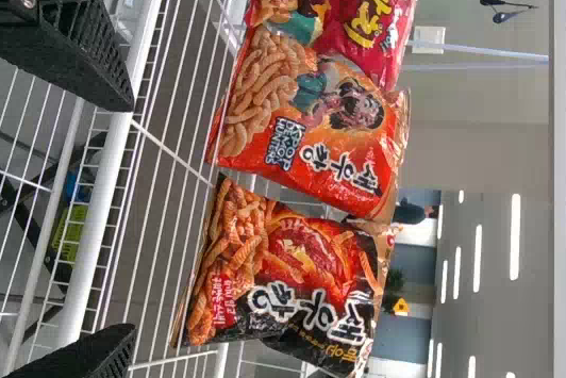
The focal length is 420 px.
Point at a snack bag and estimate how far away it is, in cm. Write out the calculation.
Position in the image: (310, 125)
Opposite edges: (231, 93), (402, 155)
Size in the image = sqrt((402 - 231)^2 + (155 - 93)^2) = 182 px
True size: about 19.3 cm
Distance = focal length * true size / size in the image = 420 * 19.3 / 182 = 44.5 cm
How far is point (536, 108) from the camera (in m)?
1.507
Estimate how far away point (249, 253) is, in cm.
40.8
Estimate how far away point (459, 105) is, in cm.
156.8
